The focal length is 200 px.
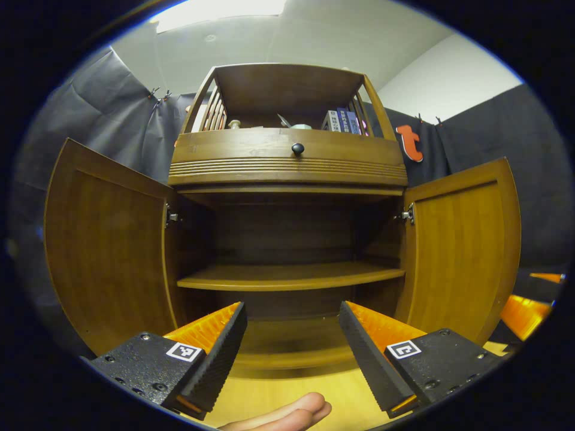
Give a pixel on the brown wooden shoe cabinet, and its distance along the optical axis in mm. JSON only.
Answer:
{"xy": [292, 164], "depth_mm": 357}

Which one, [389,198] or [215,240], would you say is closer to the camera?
[389,198]

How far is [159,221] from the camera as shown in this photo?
0.983ft

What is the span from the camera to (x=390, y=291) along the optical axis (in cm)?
41.8

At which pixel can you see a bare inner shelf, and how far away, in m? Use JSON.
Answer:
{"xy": [292, 276], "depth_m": 0.412}

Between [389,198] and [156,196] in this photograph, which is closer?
[156,196]

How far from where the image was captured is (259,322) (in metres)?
0.644

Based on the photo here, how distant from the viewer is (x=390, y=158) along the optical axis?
37.9cm

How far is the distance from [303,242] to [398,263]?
360 mm

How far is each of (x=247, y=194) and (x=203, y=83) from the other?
445 mm

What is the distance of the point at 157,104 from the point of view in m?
0.684

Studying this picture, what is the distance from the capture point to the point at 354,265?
0.514m

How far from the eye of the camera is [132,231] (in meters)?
0.221

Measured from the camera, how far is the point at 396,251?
15.89 inches

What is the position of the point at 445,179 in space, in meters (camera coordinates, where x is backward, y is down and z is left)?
(-0.256, -0.077, -0.287)

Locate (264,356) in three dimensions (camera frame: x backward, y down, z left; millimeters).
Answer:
(-402, 455, 69)

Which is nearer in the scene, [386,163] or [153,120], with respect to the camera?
[386,163]

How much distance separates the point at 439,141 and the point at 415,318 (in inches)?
46.31

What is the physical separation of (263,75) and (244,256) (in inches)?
29.70
